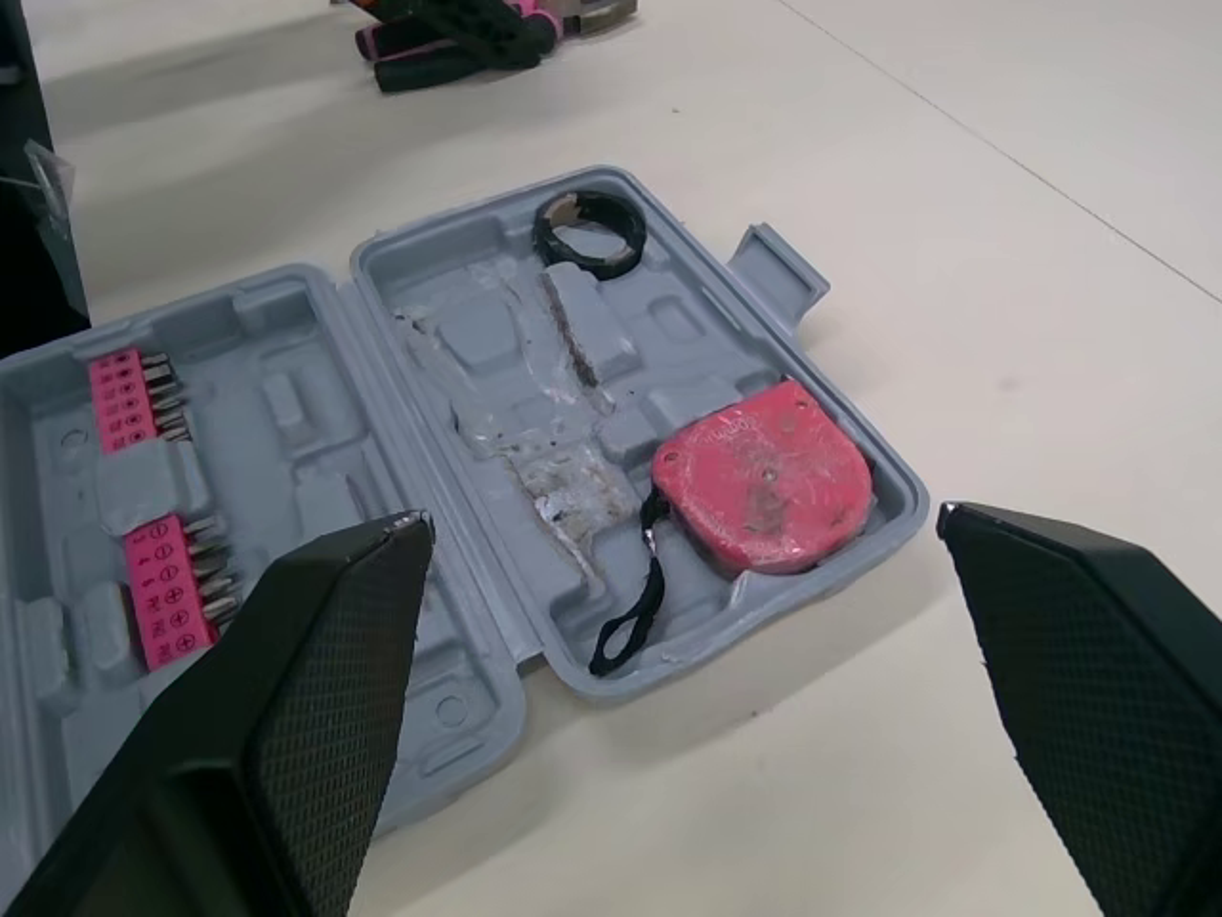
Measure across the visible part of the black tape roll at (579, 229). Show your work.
Physical span ~ 4.4 cm
Edge pixels: (537, 217), (642, 247)
Span in the image = sqrt((642 - 537)**2 + (247 - 217)**2) = 109 px
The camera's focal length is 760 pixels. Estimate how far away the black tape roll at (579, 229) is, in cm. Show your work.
Distance from the camera = focal length * physical span / span in the image = 760 * 4.4 / 109 = 30.7 cm
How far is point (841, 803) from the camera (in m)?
0.19
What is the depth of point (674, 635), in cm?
20.6
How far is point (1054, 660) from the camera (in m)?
0.08
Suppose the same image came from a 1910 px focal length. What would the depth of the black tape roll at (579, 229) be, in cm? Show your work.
Distance from the camera = focal length * physical span / span in the image = 1910 * 4.4 / 109 = 77.1 cm
